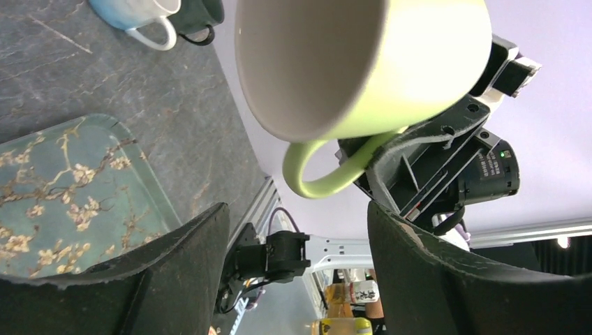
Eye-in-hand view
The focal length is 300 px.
**Question:** Were the two exactly the same model, which would appear tinier in this gripper's view, the mug at (315, 43) or the handle at (161, 20)?
**Answer:** the handle

**Question:** To give the handle at (161, 20) more sideways clearance from the mug at (315, 43), which way should the handle at (161, 20) be slid in the image, right or left?
**Answer:** left

**Question:** Which side of the handle at (161, 20) is its near side to the gripper, right or left, as the camera sees it?
**Answer:** right

**Question:** Suppose the mug at (315, 43) and the handle at (161, 20) were aligned directly in front of the lens, one behind the other. Which would hide the other, the handle at (161, 20) or the mug at (315, 43)?
**Answer:** the mug

**Question:** If the robot turned its wrist camera as little as possible so that the blossom-patterned tray at (87, 209) just slipped out of view, would it turn left or right?
**Answer:** right

